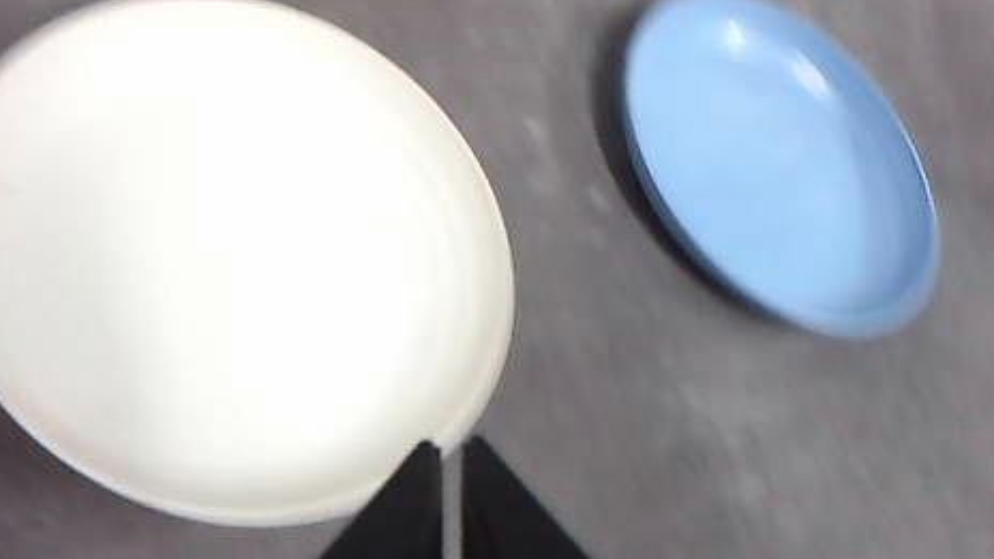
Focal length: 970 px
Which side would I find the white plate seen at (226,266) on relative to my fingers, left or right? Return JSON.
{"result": "left"}

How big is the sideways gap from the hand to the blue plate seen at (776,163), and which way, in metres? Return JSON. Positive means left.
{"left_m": -0.173}

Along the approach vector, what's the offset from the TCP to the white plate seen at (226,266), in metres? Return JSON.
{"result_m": 0.228}

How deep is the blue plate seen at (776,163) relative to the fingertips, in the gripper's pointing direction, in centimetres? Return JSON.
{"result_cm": 40.0}

